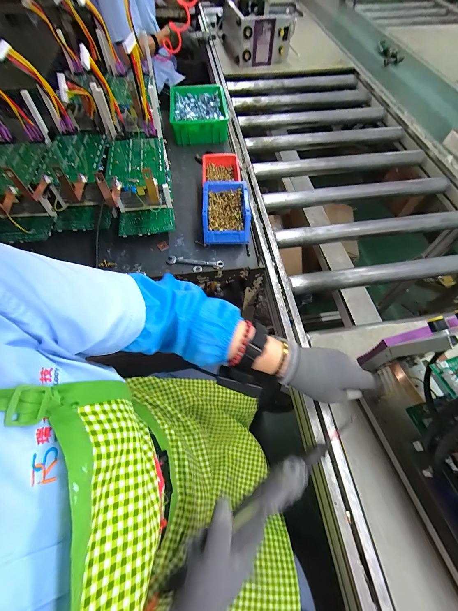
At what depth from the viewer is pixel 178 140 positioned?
856 mm

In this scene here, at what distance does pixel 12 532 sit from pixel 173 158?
86.4 centimetres

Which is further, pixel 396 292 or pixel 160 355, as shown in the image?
pixel 396 292

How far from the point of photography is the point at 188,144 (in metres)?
0.849

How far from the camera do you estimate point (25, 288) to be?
21.2 cm

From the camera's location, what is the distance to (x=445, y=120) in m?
1.300

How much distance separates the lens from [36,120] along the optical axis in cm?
57.4

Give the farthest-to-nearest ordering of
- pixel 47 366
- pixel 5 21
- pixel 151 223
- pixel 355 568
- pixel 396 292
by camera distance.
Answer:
pixel 5 21, pixel 396 292, pixel 151 223, pixel 355 568, pixel 47 366

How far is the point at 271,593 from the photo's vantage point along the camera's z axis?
1.380 feet

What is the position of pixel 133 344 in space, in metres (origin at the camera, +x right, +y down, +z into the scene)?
(-0.120, 0.049, 0.334)

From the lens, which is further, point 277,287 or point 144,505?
point 277,287

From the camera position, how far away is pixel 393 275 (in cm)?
64.0

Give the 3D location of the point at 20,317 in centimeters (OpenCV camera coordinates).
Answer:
(-16.2, 0.9, 20.6)

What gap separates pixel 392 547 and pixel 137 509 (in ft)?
1.281

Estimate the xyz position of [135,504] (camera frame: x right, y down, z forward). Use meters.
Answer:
(-0.081, 0.173, 0.231)

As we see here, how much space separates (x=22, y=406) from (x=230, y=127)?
1012mm

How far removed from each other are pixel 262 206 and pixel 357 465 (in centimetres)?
60.7

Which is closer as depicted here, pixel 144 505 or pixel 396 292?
pixel 144 505

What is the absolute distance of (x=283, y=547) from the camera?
479 mm

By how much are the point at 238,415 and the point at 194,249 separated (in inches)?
15.91

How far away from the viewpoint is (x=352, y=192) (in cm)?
78.4

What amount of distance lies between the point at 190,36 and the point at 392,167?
1.056 metres

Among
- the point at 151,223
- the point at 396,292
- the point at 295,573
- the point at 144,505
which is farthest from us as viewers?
the point at 396,292
